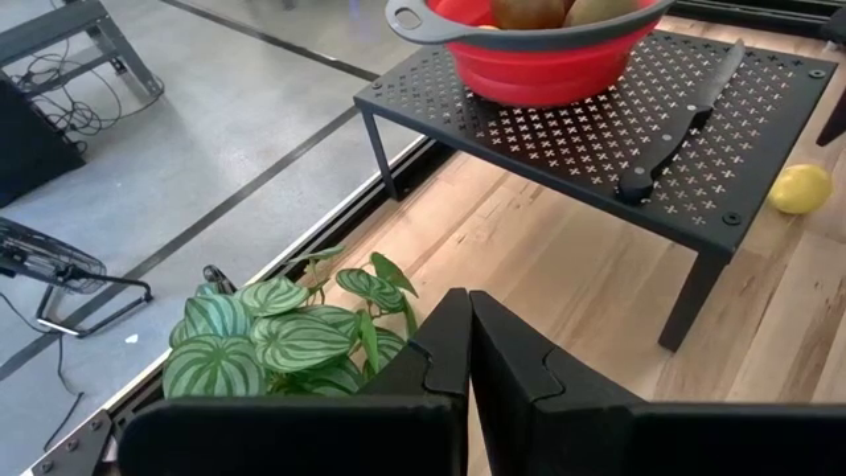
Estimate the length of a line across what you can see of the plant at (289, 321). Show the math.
Actual span ~ 17.2 cm
Endpoints: (178, 323), (415, 319)
Span in the image = sqrt((415 - 178)**2 + (323 - 319)**2) = 237 px
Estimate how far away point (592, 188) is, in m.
0.278
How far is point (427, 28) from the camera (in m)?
0.283
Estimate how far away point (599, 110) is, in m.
0.328
